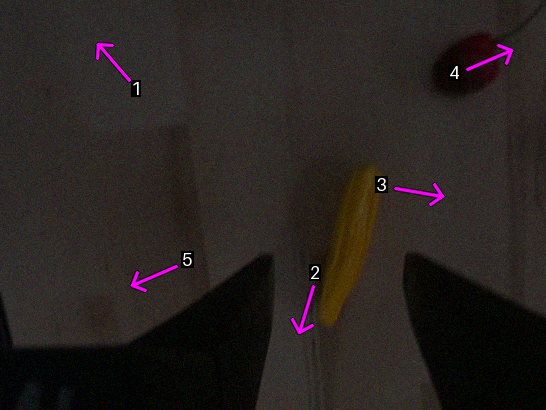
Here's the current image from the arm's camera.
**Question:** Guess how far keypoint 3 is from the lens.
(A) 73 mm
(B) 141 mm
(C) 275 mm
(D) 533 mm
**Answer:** B

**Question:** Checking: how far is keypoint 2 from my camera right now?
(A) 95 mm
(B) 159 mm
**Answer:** B

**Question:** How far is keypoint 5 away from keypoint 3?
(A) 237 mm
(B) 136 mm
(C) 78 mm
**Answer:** B

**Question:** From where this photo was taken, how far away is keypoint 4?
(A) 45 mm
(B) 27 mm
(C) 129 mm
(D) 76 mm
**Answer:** C

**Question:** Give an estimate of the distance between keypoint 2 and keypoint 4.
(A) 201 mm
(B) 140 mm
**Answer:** B

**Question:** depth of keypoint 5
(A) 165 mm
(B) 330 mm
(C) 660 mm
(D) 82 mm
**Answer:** A

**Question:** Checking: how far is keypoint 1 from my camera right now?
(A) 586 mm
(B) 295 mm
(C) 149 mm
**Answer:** C

